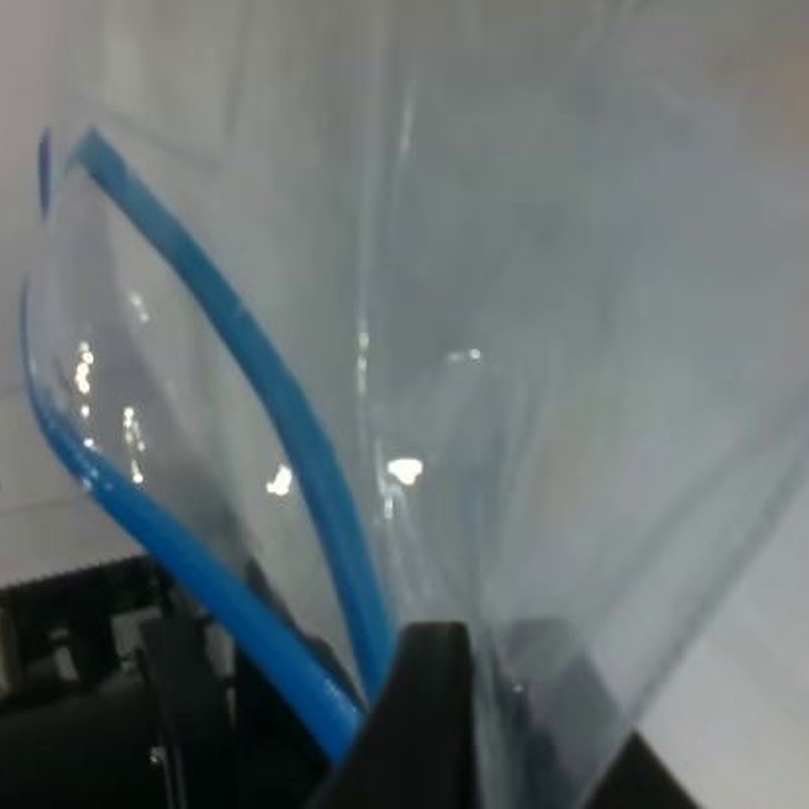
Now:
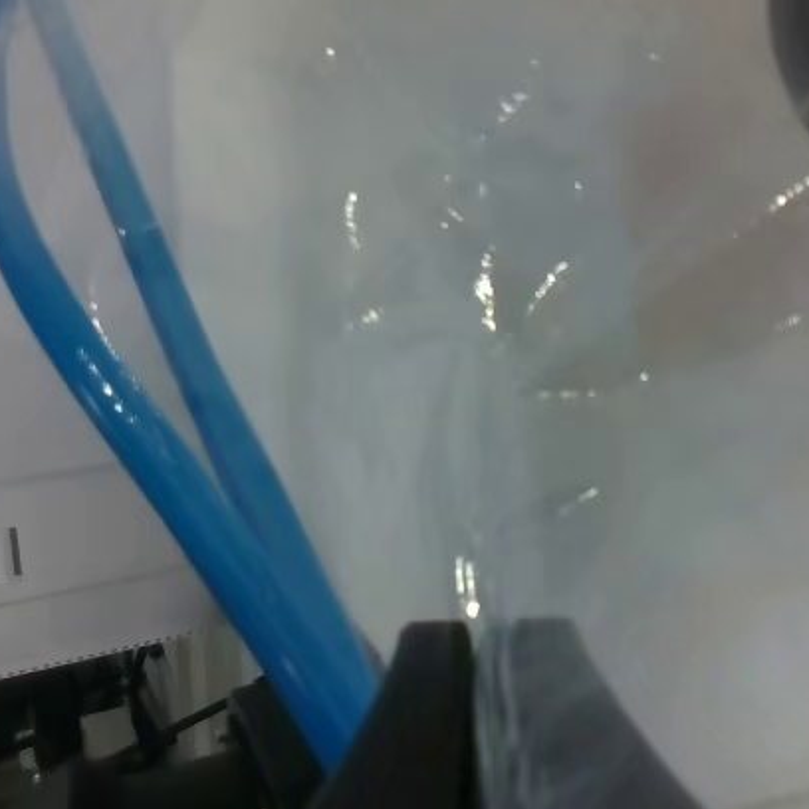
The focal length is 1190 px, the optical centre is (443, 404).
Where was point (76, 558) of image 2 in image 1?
[53, 470]
